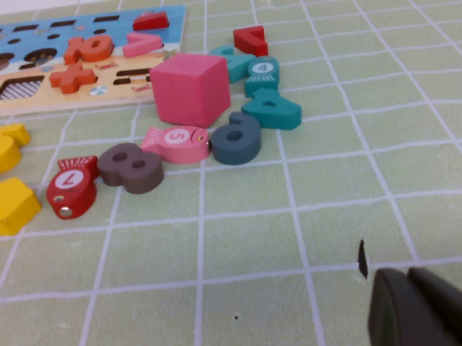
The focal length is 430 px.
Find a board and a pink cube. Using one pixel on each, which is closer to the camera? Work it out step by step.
Board: pixel (32, 46), depth ≈ 41.9 cm
Pink cube: pixel (190, 82), depth ≈ 27.4 cm
Depths: 27.4 < 41.9
Answer: pink cube
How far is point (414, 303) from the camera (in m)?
0.092
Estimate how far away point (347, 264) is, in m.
0.206
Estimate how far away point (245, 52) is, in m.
0.377
